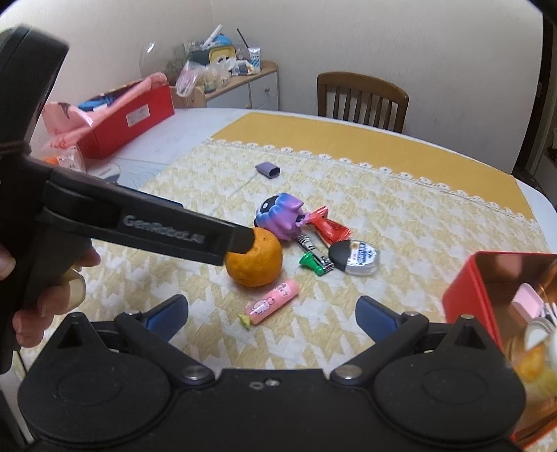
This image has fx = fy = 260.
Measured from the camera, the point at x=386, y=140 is 47cm away.
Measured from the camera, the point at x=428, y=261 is 26cm away.
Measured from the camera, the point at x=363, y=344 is 20cm away.
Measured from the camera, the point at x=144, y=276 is 26cm away.
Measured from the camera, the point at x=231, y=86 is 79cm away.
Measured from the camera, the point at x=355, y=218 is 31cm away.
